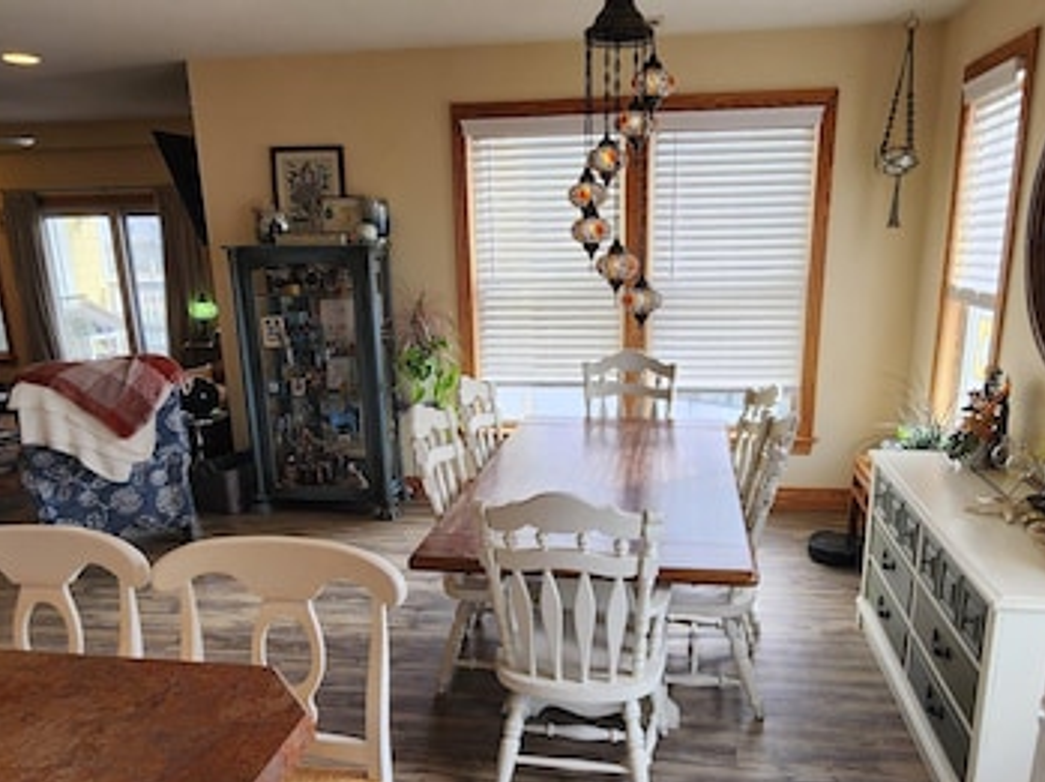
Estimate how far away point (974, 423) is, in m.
2.742
